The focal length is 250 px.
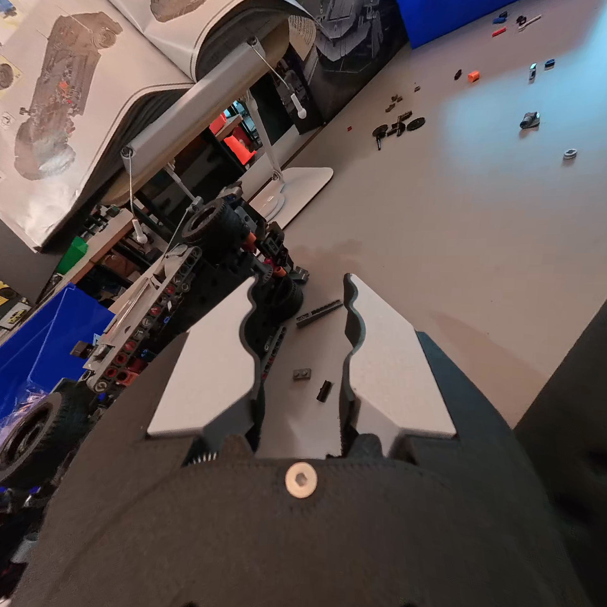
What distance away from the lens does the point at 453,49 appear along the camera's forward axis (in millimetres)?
424

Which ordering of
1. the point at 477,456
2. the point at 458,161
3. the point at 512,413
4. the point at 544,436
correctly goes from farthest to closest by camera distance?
1. the point at 458,161
2. the point at 512,413
3. the point at 544,436
4. the point at 477,456

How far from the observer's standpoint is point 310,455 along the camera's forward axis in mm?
176

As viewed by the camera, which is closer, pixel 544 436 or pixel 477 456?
pixel 477 456

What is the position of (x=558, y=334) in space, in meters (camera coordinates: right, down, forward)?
(0.144, 0.017, 0.144)

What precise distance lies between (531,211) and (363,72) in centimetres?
54.7

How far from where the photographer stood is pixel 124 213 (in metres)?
1.71

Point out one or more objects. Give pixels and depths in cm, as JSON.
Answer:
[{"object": "open instruction book", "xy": [82, 98], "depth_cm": 26.3}, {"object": "small grey plate", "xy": [302, 373], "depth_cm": 21.1}, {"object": "beige table", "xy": [460, 246], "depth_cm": 20.8}, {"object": "partly built black lego car", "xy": [210, 282], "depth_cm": 19.1}, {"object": "white stand", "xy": [295, 187], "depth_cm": 43.2}, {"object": "dark beam", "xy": [318, 312], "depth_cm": 23.8}]

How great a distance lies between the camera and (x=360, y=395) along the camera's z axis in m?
0.07

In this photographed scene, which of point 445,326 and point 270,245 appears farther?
point 270,245

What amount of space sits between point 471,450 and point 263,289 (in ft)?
0.64

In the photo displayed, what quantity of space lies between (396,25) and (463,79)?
33.4 cm

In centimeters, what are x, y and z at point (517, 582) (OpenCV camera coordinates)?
(3.2, 4.1, 3.8)

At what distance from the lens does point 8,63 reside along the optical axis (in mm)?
282

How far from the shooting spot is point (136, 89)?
25.7cm

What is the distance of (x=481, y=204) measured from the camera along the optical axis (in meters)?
0.22

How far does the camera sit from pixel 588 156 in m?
0.20

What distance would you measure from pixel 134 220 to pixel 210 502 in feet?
1.02
